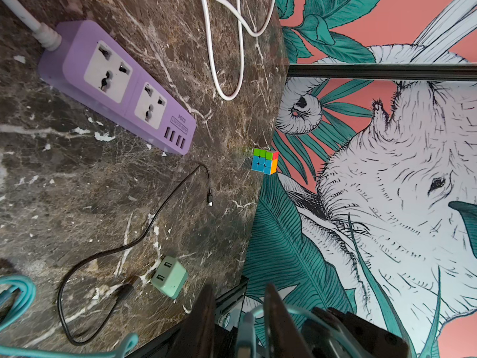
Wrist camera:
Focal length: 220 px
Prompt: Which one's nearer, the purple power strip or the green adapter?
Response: the purple power strip

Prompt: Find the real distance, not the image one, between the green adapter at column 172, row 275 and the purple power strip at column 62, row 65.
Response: 266 mm

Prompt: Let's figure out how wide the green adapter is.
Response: 47 mm

